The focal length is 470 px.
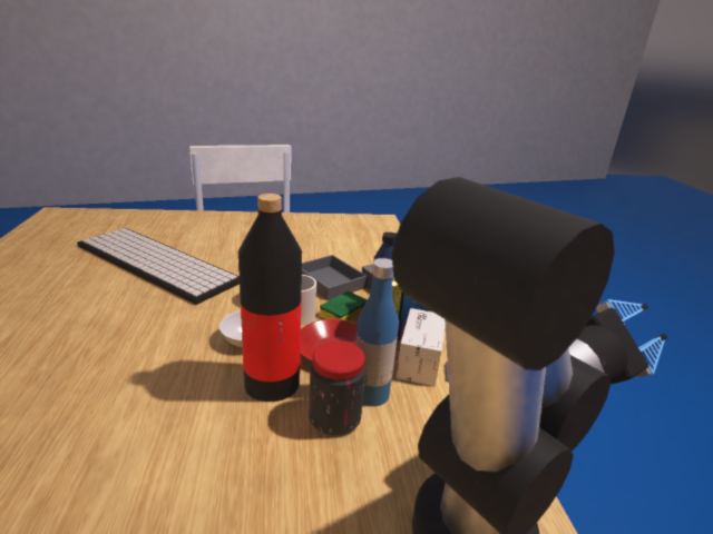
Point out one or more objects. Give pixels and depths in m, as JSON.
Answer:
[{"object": "bottle", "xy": [271, 305], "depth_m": 0.639}, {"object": "sponge", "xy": [343, 307], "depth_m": 0.926}, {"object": "box", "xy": [421, 347], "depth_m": 0.746}]

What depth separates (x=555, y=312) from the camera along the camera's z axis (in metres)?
0.30

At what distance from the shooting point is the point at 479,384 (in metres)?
0.37

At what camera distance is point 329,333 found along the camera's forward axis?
34.48 inches

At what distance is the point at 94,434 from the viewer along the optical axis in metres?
0.64

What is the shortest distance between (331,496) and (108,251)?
0.82 meters

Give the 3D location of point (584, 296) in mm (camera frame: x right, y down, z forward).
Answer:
(154, 20, 317)

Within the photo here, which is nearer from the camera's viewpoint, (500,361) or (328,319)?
(500,361)

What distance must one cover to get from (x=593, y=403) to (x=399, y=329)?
0.41m

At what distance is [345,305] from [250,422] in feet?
1.07

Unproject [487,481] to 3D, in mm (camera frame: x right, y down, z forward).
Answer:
(121, 197, 432)

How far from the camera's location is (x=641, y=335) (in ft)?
8.01

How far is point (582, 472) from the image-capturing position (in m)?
1.61

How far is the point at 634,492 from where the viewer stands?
1555mm

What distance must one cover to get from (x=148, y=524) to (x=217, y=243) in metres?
0.80

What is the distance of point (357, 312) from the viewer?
0.94 m

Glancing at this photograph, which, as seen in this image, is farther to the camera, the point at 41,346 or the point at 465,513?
the point at 41,346

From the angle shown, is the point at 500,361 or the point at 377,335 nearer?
the point at 500,361
